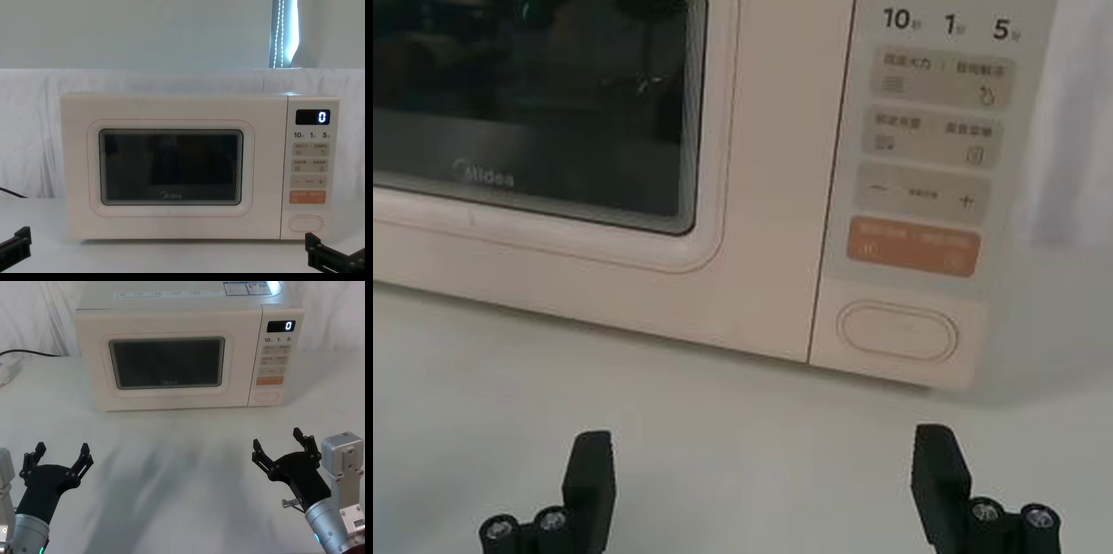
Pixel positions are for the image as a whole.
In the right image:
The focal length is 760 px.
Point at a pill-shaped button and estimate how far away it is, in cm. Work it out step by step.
Pixel: (900, 328)
Opposite edges: (838, 323), (958, 340)
Apparent span = sqrt((958 - 838)^2 + (340 - 323)^2) = 121 px
True span: about 5.7 cm
Distance from the camera = focal length * true span / apparent span = 760 * 5.7 / 121 = 35.8 cm
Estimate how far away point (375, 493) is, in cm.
30.2
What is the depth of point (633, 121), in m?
0.361
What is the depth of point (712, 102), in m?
0.346
